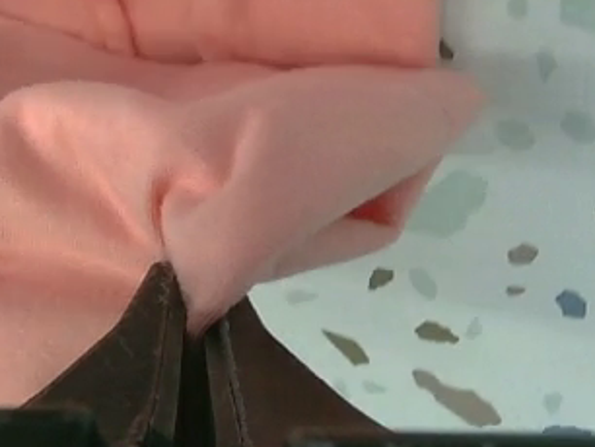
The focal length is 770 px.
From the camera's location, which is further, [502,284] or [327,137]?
[502,284]

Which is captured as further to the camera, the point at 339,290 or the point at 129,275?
the point at 339,290

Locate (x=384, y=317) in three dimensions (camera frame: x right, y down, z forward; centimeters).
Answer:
(2.8, 3.1, 25.8)

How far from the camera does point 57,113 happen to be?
141 mm

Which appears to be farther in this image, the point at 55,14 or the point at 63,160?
the point at 55,14

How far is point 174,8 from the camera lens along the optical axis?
0.224m

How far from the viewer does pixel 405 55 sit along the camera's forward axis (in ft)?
0.677

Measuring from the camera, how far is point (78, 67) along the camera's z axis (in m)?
0.228

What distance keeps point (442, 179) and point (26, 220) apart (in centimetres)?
12.8

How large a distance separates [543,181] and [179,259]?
0.134 metres

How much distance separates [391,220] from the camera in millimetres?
198

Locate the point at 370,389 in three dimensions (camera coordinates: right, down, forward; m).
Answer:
(0.025, 0.058, 0.274)

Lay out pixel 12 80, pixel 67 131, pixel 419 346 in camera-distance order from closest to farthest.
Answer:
pixel 67 131 → pixel 12 80 → pixel 419 346

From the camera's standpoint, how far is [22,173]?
0.144 m

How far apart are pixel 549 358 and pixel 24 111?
6.99 inches

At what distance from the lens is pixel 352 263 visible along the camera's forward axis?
25.3 centimetres

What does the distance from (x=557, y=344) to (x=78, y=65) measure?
0.169m

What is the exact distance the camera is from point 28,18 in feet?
0.784

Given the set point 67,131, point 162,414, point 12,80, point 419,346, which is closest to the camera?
point 162,414

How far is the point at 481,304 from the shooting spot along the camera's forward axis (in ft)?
0.805

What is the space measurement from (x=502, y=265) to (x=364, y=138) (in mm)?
97

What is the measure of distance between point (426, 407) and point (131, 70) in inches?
5.89

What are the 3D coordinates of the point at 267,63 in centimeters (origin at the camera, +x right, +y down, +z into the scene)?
(-0.9, -4.6, 22.0)
